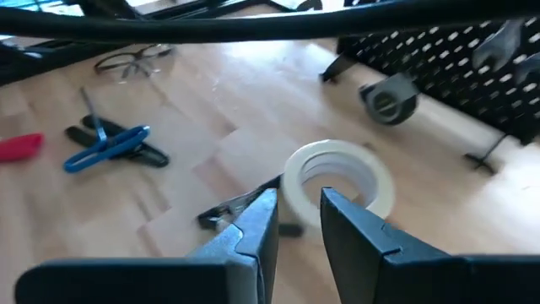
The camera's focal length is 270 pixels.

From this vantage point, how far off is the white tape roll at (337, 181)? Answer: 32.9 cm
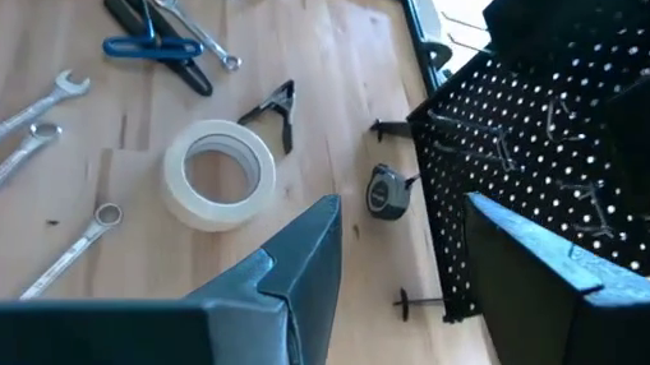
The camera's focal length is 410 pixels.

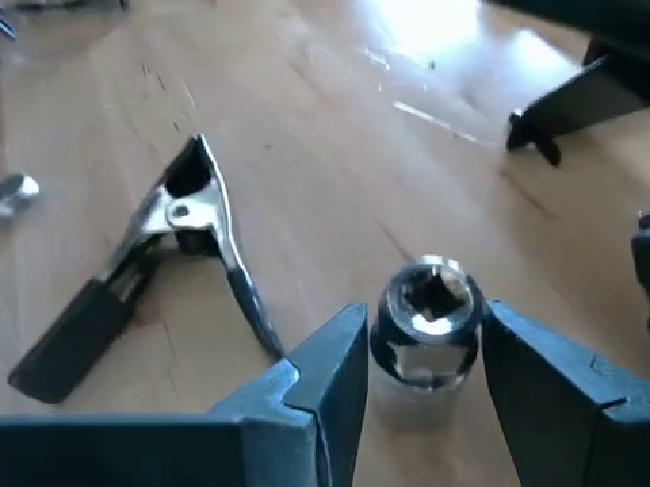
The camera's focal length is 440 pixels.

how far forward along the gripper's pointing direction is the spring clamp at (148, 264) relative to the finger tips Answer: 4.6 cm
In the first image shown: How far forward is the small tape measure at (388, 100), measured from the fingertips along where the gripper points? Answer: 24.2 cm
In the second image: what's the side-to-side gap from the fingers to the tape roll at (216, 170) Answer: left: 18.1 cm
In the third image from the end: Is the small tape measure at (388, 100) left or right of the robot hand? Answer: right
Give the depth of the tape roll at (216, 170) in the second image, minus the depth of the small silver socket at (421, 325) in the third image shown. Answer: 37.3 cm
